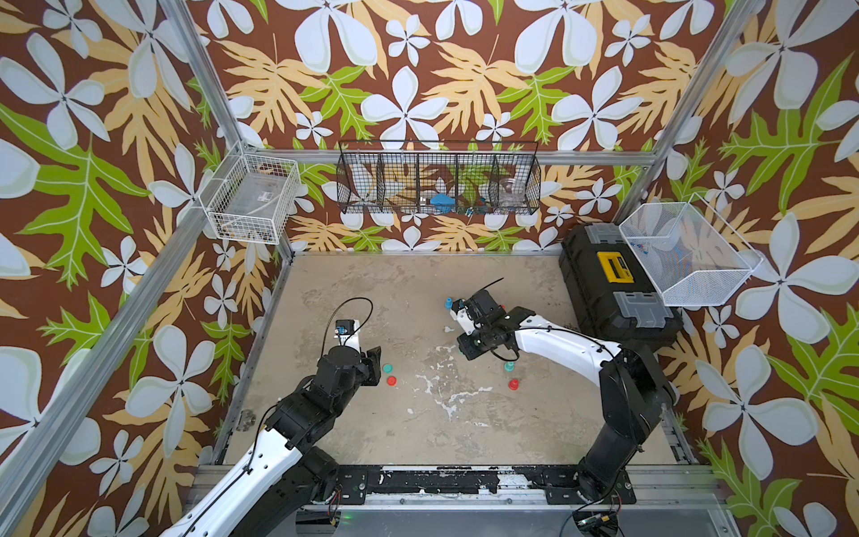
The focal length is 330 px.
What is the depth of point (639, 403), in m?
0.469
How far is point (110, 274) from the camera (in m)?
0.555
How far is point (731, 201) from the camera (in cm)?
72.2
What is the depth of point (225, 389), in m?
0.892
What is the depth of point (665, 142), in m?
0.909
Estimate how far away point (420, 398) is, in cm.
89.4
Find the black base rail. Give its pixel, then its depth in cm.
(351, 485), 75.8 cm
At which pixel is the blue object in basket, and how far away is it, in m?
(443, 202), 0.965 m
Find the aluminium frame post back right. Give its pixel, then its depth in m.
(676, 135), 0.884 m
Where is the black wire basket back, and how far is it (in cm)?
(444, 178), 100.5 cm
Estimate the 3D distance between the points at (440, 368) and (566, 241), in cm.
59.8
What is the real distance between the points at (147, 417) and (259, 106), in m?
0.766
